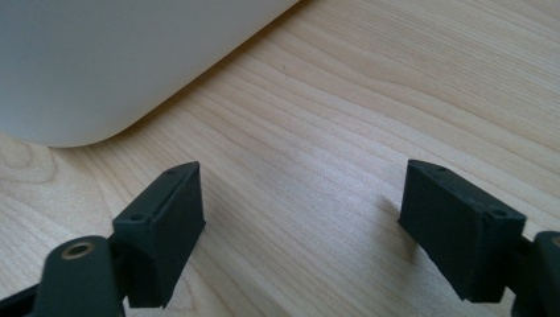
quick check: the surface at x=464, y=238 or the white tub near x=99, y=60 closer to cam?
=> surface at x=464, y=238
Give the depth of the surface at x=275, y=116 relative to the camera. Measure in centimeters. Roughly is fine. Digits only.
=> 13
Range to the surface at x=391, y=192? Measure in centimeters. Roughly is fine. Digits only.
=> 11
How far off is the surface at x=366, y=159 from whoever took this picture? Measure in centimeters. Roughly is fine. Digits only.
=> 12
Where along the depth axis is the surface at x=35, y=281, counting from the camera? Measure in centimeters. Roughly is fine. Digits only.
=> 9
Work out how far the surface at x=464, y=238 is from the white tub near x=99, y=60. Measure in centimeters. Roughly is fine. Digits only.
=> 11
